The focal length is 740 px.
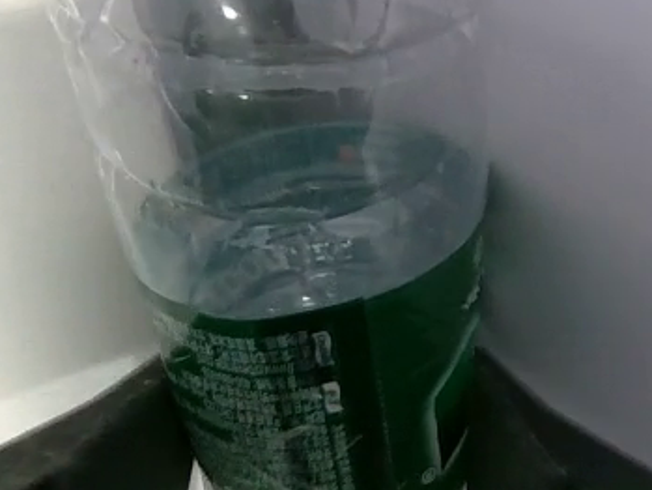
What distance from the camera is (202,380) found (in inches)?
4.37

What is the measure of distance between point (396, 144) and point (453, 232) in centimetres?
1.6

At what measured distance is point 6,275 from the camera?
132mm

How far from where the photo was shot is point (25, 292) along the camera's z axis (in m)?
0.135

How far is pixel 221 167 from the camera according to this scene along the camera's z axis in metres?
0.103

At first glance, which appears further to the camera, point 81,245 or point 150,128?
point 81,245

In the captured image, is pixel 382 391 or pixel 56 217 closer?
pixel 382 391

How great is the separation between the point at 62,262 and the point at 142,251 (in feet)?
0.106

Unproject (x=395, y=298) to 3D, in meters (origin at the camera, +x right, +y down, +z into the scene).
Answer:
(0.010, 0.008, 0.104)

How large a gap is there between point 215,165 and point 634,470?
6.6 centimetres

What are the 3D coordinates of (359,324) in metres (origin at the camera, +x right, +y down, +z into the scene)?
(0.005, 0.011, 0.103)

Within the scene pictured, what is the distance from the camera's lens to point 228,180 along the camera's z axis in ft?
0.337

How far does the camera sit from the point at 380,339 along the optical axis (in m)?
0.105

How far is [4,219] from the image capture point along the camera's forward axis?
0.420ft

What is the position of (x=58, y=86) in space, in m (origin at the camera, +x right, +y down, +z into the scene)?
(-0.044, -0.026, 0.124)

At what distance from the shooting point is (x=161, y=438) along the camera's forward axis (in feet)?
0.379

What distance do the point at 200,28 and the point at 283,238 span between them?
0.103 ft

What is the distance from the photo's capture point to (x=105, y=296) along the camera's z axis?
14.1cm

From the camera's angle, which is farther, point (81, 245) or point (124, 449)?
point (81, 245)

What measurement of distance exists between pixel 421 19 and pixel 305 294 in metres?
0.044

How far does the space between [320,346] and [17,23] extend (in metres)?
0.070
